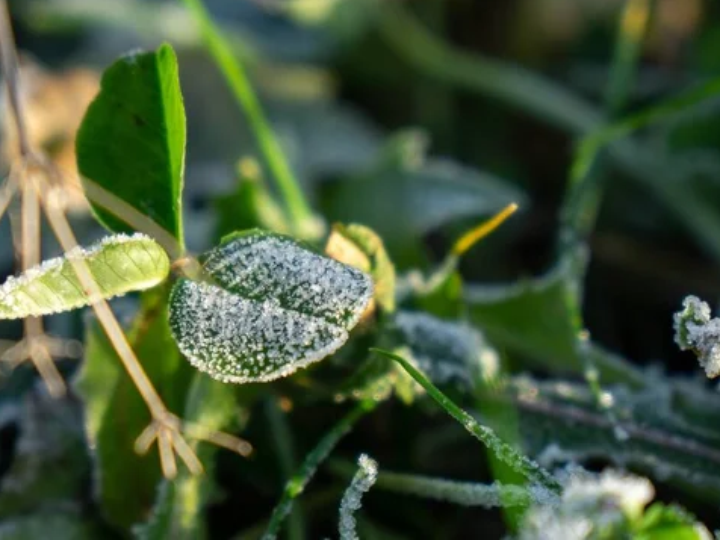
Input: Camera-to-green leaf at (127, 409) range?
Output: 15.1 cm.
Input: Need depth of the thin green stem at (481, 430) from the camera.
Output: 13.0 cm.
